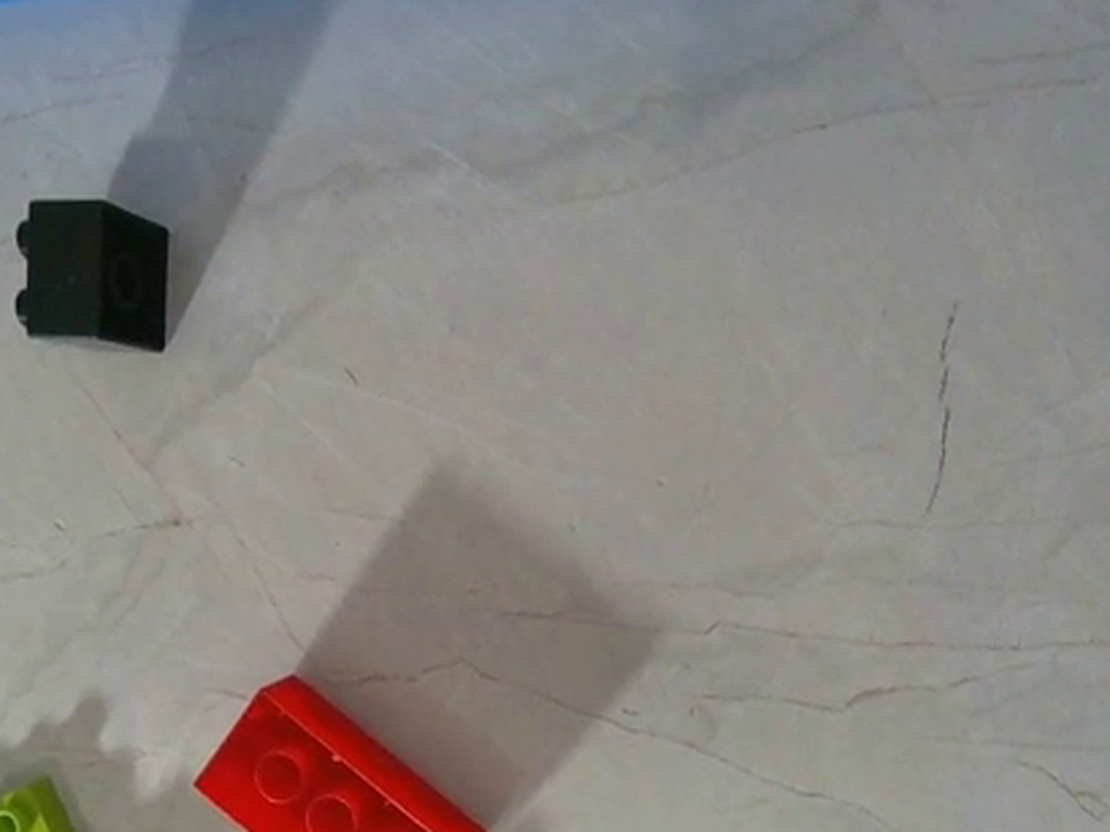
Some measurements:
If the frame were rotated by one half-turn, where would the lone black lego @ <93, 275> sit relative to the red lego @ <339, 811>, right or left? Right.
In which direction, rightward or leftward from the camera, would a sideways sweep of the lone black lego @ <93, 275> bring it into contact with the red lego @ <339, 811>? Rightward.
